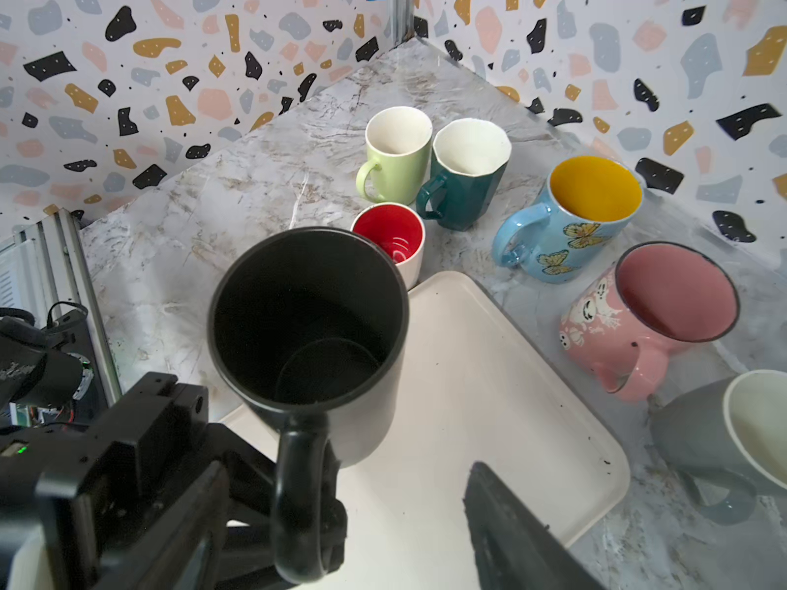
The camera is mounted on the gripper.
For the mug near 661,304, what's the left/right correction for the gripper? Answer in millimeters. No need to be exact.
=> 298 right
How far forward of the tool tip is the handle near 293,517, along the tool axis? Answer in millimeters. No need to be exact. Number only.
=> 6
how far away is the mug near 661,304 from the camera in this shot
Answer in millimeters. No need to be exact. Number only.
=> 311
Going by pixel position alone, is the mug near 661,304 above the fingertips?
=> yes
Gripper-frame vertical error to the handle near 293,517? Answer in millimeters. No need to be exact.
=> 25 down
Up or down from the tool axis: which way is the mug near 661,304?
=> down
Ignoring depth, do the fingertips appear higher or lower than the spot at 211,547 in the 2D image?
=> higher
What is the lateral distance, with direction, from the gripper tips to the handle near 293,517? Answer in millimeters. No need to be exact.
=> 17 left
